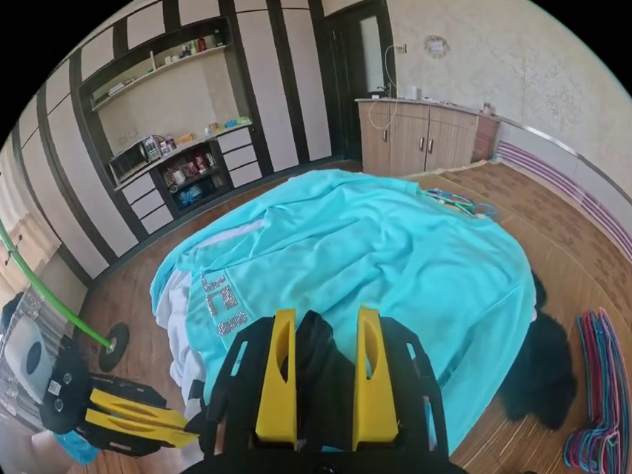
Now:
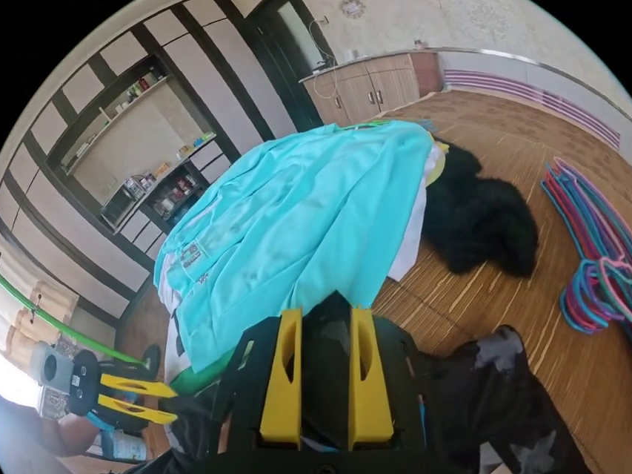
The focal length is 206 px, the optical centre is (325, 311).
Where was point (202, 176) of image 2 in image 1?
[223, 160]
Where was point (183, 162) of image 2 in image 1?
[209, 140]
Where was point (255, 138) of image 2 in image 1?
[289, 140]
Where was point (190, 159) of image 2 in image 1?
[217, 139]
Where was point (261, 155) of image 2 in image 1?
[329, 187]
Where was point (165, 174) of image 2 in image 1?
[187, 145]
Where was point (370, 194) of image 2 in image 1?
[494, 350]
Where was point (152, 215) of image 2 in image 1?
[160, 183]
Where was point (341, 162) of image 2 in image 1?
[458, 274]
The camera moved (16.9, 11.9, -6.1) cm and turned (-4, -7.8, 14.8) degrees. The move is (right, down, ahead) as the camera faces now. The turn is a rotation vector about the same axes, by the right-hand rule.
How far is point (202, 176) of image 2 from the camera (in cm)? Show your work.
Same point in image 1: (223, 160)
Lens distortion: too large to triangulate
Depth by eye ≈ 199.2 cm
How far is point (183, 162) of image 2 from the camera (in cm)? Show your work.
Same point in image 1: (209, 140)
Lens distortion: too large to triangulate
Depth by eye ≈ 174.2 cm
